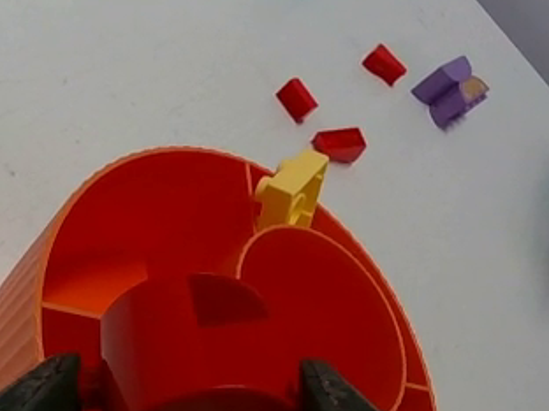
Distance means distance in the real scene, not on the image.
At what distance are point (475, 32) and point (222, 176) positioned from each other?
63.1cm

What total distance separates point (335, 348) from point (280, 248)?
1.46 inches

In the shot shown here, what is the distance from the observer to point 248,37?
0.486 m

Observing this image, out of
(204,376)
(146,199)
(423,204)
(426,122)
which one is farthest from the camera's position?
(426,122)

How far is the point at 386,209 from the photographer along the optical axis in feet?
1.585

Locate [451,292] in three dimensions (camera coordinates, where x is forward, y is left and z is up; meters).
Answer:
(0.482, -0.121, -0.061)

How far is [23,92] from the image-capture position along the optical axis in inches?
12.88

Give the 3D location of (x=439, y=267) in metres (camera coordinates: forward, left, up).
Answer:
(0.489, -0.113, -0.044)

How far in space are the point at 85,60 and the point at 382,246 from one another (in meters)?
0.218

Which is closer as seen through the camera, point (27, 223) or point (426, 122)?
point (27, 223)

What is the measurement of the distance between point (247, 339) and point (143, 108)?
26.8 centimetres

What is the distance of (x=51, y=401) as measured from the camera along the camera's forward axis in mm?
119

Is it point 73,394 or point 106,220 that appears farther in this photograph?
point 106,220

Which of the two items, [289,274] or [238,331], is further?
[289,274]

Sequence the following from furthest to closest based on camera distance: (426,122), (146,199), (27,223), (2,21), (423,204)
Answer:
(426,122) > (423,204) > (2,21) > (27,223) > (146,199)

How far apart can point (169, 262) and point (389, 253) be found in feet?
0.715

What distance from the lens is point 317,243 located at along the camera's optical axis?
0.207m

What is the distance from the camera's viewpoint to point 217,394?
118 mm

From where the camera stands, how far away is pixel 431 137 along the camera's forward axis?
1.941 feet

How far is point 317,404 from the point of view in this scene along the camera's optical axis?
0.116 meters

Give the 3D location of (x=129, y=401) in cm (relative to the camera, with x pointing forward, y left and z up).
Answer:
(12.0, 2.6, -3.5)

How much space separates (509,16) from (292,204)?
78.9 centimetres

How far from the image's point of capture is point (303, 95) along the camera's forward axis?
46.3cm
